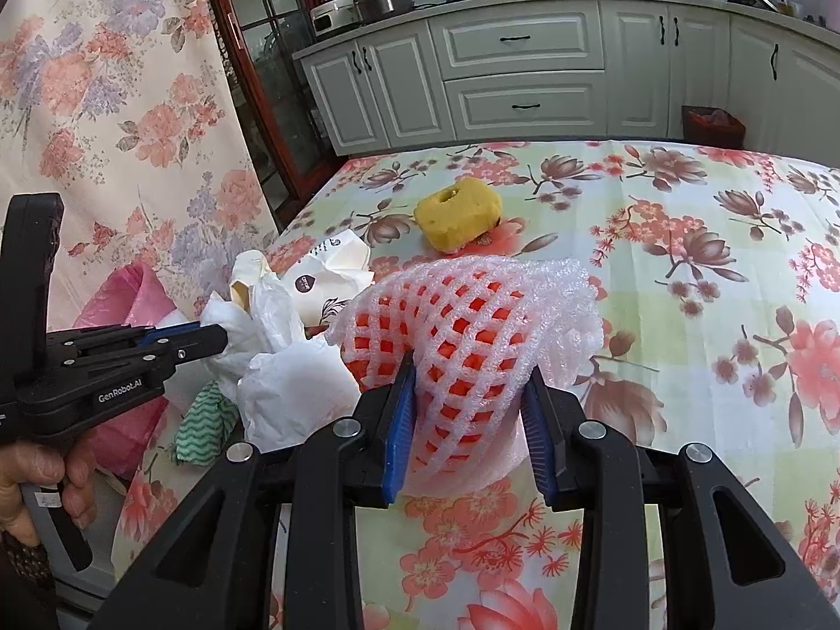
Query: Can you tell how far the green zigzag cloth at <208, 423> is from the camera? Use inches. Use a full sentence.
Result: The range from the camera to the green zigzag cloth at <208, 423> is 7.3 in.
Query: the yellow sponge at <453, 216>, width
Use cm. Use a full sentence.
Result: In reality, the yellow sponge at <453, 216> is 6.7 cm wide.
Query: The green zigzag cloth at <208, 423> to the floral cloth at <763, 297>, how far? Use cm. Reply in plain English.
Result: Straight-line distance, the green zigzag cloth at <208, 423> to the floral cloth at <763, 297>: 40.6 cm.
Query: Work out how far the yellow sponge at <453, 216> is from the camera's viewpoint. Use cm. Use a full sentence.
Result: From the viewpoint of this photo, the yellow sponge at <453, 216> is 28.3 cm away.
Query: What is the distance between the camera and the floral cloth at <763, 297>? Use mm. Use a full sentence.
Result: The camera sees the floral cloth at <763, 297> at a depth of 195 mm.
